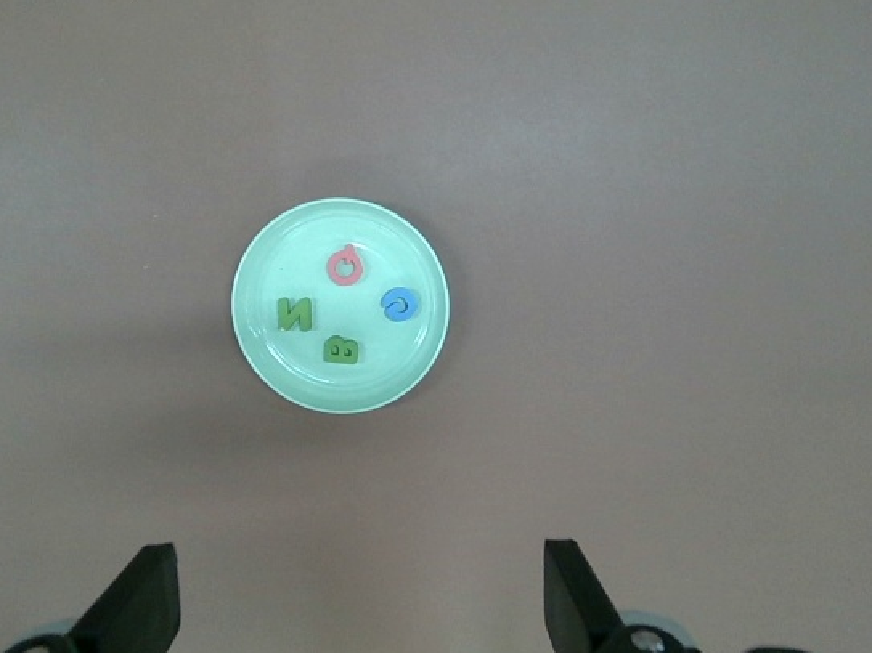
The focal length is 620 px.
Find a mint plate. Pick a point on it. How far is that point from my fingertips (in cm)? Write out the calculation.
Where the fingertips would meet: at (361, 552), depth ≈ 16.4 cm
Mint plate: at (264, 360), depth ≈ 58.2 cm
Forward = object depth - fingertip depth = 58.2 - 16.4 = 41.8 cm
Right of the fingertips ≈ -11.8 cm
Down from the fingertips ≈ -2.8 cm
Total distance = sqrt(forward^2 + right^2 + down^2) = sqrt(41.8^2 + (-11.8)^2 + (-2.8)^2) = 43.5 cm
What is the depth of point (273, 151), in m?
0.569
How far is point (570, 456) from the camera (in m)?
0.612
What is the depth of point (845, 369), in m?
0.593
